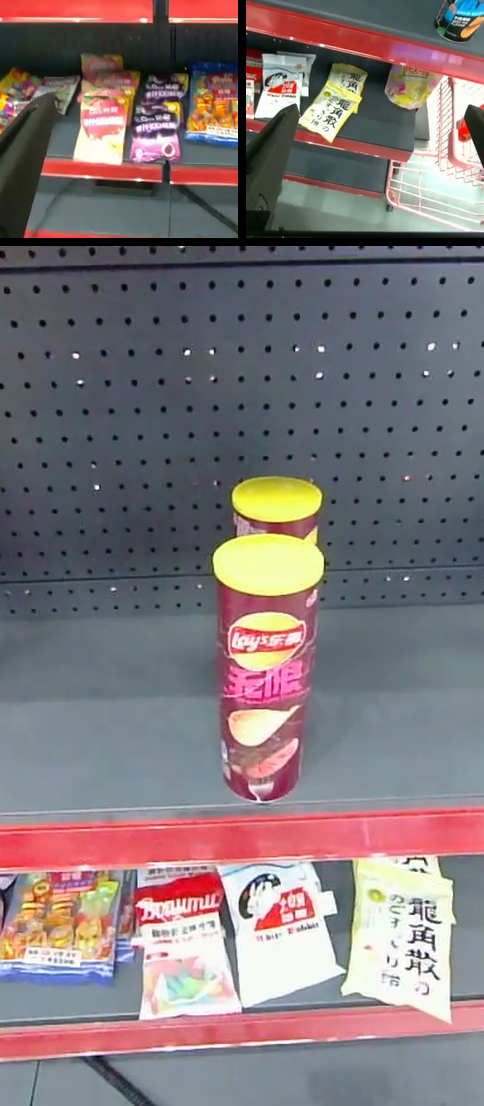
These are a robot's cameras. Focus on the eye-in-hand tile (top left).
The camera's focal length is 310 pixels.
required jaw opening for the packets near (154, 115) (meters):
0.11
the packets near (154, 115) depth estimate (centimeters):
72
